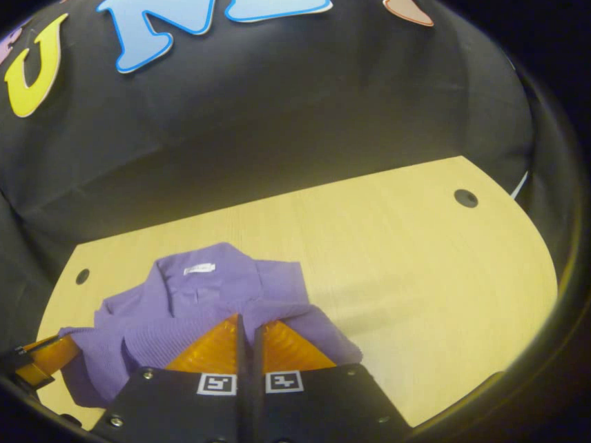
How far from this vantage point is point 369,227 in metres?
0.338

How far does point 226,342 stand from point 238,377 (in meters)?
0.035

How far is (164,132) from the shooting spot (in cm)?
29.9

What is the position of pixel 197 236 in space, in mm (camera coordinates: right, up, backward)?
(-186, -33, -392)

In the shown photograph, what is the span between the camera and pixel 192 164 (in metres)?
0.356

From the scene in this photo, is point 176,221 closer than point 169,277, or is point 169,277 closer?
point 169,277

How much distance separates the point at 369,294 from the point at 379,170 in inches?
12.08

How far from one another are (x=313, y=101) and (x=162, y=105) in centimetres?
24.5

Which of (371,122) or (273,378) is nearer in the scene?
(273,378)

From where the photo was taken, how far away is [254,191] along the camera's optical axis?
0.425 metres

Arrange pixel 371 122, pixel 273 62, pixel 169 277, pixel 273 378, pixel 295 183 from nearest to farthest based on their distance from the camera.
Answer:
pixel 273 378 → pixel 273 62 → pixel 169 277 → pixel 371 122 → pixel 295 183

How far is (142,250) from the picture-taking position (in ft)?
1.267

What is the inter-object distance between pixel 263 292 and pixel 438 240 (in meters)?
0.270

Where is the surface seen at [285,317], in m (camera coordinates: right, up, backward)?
(-0.004, -0.074, -0.139)

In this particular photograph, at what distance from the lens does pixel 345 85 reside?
0.300 meters

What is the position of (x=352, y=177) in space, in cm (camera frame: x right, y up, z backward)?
(12.1, 10.1, -44.5)

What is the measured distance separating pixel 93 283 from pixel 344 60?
709mm

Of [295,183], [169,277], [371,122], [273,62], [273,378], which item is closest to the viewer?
[273,378]

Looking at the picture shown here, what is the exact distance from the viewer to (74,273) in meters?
0.356

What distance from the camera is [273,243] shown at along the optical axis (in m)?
0.348

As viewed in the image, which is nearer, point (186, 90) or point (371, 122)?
point (186, 90)

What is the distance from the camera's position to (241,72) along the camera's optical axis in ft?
0.843

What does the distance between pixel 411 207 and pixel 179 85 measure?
44.2cm
